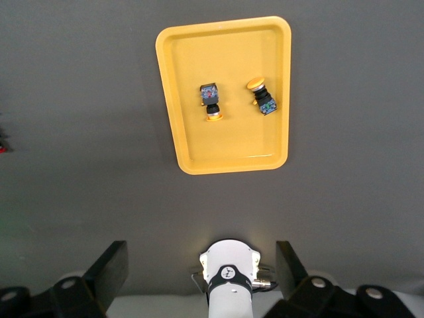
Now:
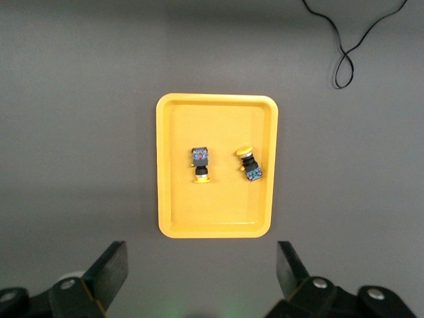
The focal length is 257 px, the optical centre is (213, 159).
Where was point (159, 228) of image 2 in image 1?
[179, 167]
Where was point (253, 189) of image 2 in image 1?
[268, 123]
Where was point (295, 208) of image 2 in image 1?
[313, 138]
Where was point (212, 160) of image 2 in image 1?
[223, 96]
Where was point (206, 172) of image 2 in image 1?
[217, 110]
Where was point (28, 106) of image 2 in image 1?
[30, 60]
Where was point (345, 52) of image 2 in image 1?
out of view
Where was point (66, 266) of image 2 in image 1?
[105, 204]
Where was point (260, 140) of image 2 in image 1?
[273, 68]
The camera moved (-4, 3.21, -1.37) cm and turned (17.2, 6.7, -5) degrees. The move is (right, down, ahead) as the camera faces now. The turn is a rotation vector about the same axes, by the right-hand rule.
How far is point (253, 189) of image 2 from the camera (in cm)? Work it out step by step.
Same point in image 1: (268, 123)
Lens distortion: small
With the camera's turn undone = (268, 123) rotated by (-17.2, -6.7, 5) degrees = (237, 204)
Disparity in x = 237 − 253 = -16 px
Pixels from centre = 237 − 213 = 24 px
Depth = (focal length × move right − pixels from centre × move ahead) / disparity = (257 × (-4) − 24 × (-1.37)) / (-16) = (-1028 − (-32.88)) / (-16) = -995.12 / (-16) = 62.2 cm
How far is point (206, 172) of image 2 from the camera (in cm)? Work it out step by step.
Same point in image 1: (217, 110)
Lens distortion: small
With the camera's turn undone = (217, 110) rotated by (-17.2, -6.7, 5) degrees = (188, 187)
Disparity in x = 188 − 206 = -18 px
Pixels from centre = 188 − 213 = -25 px
Depth = (focal length × move right − pixels from centre × move ahead) / disparity = (257 × (-4) − (-25) × (-1.37)) / (-18) = (-1028 − 34.25) / (-18) = -1062.25 / (-18) = 59.0 cm
